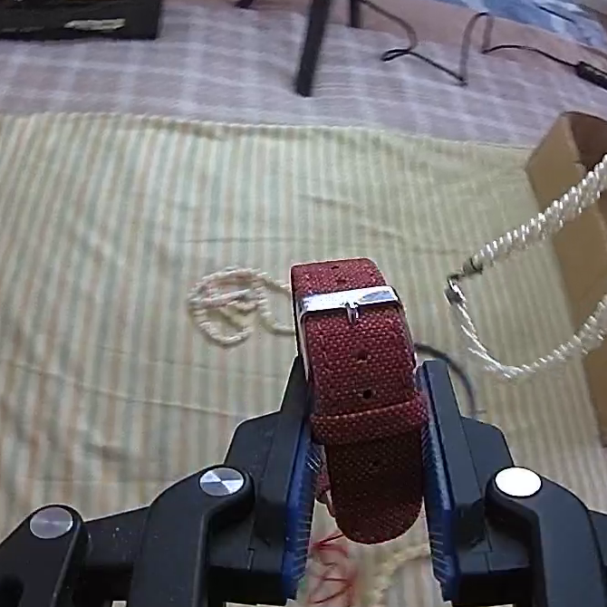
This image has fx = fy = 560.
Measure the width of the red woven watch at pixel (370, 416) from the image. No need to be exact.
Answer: 2 cm
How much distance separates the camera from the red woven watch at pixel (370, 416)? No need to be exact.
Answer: 9 cm
